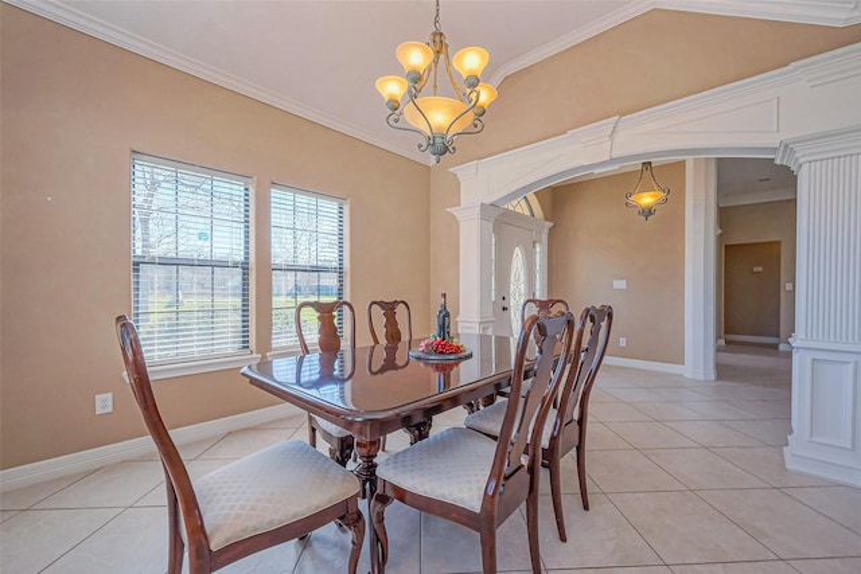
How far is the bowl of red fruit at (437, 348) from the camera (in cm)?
200.6
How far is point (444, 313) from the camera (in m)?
2.338
